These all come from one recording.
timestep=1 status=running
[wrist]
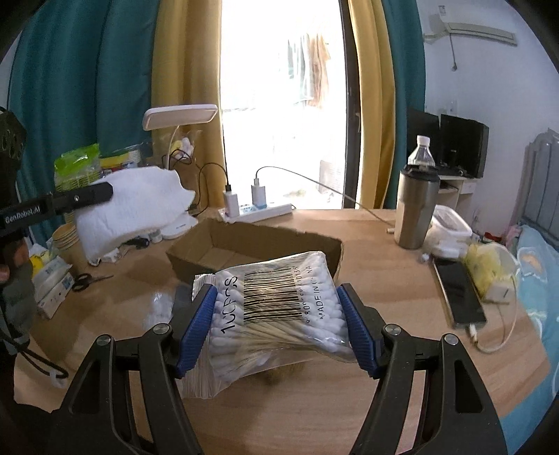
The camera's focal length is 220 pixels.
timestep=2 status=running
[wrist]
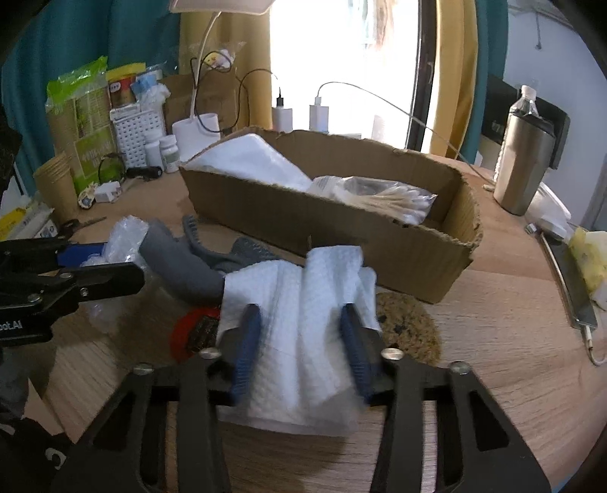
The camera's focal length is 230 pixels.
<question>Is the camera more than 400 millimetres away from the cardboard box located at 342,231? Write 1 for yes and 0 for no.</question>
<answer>0</answer>
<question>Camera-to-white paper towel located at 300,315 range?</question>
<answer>about 115 millimetres</answer>
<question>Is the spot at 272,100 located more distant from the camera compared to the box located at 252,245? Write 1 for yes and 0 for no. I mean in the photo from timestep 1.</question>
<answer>1</answer>
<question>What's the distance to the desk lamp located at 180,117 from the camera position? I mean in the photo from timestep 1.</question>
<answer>about 332 millimetres</answer>
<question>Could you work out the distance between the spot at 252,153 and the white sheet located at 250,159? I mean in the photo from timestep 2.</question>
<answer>about 5 millimetres</answer>
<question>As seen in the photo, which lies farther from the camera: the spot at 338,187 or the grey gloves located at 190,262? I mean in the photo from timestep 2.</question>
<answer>the spot at 338,187</answer>
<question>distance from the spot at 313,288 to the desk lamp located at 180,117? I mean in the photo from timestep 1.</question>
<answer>about 381 millimetres</answer>
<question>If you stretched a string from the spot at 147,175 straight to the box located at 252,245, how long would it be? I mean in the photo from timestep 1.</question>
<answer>about 235 millimetres</answer>
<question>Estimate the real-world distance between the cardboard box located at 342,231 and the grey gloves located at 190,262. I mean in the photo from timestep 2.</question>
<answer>about 97 millimetres</answer>
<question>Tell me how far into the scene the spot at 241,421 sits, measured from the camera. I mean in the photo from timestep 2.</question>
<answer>about 80 millimetres</answer>
